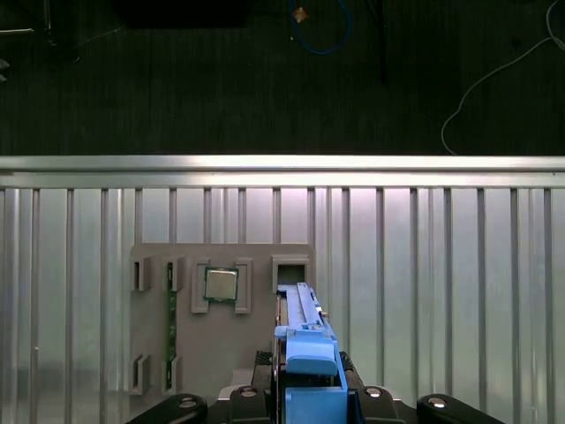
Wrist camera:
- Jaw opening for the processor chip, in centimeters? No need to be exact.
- 3 cm
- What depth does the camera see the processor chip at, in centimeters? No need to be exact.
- 38 cm
